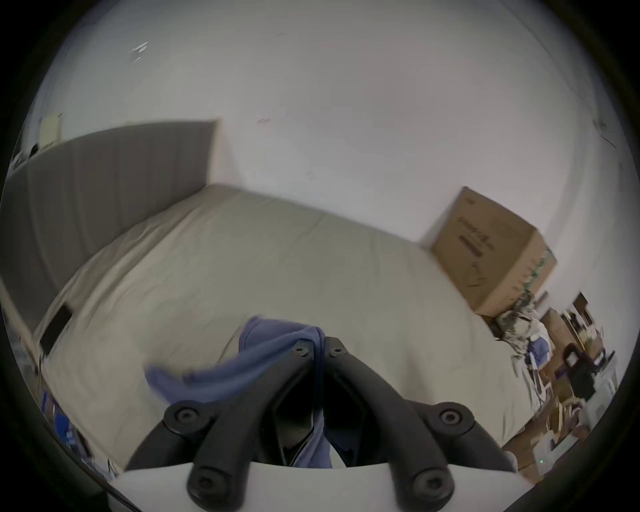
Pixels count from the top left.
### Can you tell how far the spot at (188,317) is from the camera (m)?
0.319 m.

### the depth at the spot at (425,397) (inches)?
12.4 in.

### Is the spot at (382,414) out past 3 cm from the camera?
Yes.

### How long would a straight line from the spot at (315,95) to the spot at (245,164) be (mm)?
543 mm.

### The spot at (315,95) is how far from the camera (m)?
0.729 m.

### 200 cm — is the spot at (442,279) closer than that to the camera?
Yes.

